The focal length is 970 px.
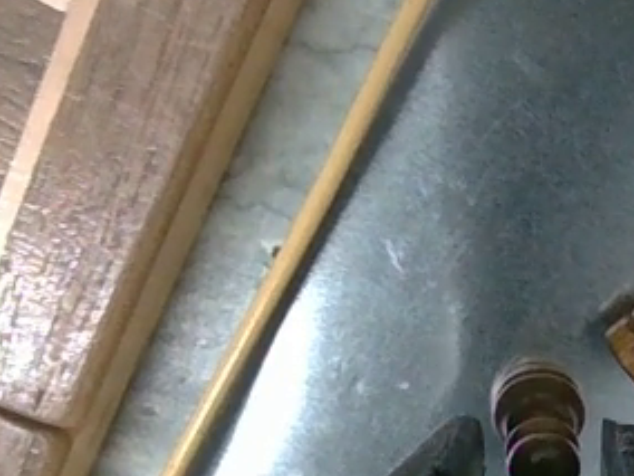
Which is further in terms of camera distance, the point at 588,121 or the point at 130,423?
the point at 130,423

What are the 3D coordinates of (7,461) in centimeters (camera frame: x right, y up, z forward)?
(-4.5, -3.4, 15.9)

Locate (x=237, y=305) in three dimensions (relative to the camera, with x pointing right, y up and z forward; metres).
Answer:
(-0.012, -0.012, 0.173)

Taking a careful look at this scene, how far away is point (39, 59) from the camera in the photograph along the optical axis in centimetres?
14.2

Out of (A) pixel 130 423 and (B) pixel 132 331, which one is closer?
(B) pixel 132 331

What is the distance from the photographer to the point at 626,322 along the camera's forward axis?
14.9cm

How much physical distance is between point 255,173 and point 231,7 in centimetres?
3.6

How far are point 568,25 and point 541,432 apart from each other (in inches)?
2.51

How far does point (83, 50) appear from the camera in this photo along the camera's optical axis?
5.55 inches

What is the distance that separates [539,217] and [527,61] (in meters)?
0.025

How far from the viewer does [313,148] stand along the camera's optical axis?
0.163 meters

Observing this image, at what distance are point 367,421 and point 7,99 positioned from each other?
7.4 cm

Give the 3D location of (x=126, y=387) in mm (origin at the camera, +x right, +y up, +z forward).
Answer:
(-31, -26, 179)

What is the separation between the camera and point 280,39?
0.155 m

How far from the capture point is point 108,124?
14.3 cm

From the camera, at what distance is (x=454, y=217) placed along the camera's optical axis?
0.520 feet

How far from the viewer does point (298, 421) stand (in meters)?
0.173

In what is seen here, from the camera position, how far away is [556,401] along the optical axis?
156mm

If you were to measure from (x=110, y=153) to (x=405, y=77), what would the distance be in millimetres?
44

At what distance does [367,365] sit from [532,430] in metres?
0.031
